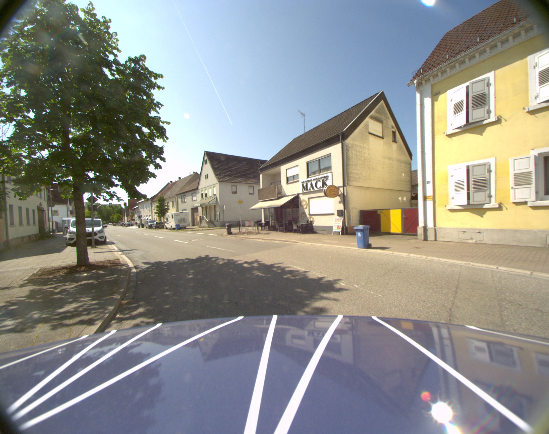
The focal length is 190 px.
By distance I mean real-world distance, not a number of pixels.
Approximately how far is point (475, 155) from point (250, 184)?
26971 mm

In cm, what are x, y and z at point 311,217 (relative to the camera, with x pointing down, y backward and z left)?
(-11, -1475, -275)

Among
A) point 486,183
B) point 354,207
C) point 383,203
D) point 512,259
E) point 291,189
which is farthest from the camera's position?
point 291,189

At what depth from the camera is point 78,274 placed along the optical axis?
5.96m

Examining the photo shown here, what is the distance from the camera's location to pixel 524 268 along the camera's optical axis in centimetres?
499

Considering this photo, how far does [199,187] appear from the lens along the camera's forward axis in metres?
34.7

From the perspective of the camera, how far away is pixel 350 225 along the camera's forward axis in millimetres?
12220

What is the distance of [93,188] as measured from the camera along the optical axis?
235 inches

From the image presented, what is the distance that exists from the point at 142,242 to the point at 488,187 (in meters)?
20.9

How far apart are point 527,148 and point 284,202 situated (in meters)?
12.0

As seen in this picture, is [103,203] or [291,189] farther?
[291,189]

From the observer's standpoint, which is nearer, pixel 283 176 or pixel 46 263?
pixel 46 263

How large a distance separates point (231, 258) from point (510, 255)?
9.65m

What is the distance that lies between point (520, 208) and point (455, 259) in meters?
2.97

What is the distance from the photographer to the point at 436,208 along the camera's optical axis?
27.6 ft

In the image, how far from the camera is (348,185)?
39.4 feet

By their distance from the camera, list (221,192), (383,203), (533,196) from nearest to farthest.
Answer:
(533,196), (383,203), (221,192)

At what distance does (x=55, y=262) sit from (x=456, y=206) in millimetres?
17160

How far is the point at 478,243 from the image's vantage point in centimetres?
734

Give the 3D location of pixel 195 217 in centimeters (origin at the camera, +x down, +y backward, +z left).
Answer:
(-36, -3753, 1566)

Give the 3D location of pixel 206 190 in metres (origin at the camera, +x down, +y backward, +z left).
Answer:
(-4.89, -32.67, 11.74)

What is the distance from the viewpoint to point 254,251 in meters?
9.53

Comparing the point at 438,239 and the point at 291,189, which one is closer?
the point at 438,239
